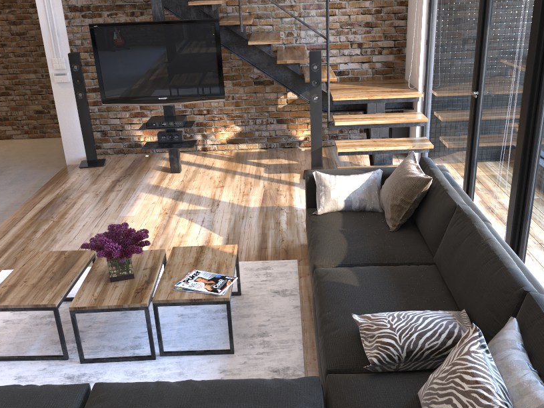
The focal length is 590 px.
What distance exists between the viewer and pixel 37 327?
11.4 ft

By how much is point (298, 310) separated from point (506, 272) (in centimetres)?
139

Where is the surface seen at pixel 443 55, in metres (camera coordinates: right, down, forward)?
(1.51, -1.31, 5.29)

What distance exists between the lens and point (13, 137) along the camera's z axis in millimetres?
8747

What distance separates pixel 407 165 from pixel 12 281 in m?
2.47

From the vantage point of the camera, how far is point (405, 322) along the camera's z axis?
2446 mm

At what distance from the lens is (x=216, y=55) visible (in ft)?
18.5

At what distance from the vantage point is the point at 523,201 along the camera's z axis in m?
3.54

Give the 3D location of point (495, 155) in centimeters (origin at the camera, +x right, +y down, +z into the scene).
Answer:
(154, -34, 407)

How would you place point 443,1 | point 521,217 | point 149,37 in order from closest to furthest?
point 521,217 < point 443,1 < point 149,37

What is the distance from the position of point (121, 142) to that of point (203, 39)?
1932 mm

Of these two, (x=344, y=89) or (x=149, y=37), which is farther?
(x=344, y=89)

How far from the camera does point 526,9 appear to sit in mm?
3508

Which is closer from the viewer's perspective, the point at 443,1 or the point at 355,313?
the point at 355,313

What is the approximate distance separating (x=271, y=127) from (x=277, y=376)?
4.27 metres

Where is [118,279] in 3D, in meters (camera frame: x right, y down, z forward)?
(-0.84, 0.42, 3.24)

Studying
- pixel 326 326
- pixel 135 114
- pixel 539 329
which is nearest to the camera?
pixel 539 329

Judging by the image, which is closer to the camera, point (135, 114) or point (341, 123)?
point (341, 123)

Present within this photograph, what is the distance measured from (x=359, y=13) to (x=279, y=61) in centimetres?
130

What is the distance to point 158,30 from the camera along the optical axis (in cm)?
555

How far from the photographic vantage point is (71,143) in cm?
694

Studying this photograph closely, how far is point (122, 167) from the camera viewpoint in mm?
6512

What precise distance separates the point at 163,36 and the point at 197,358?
347 centimetres
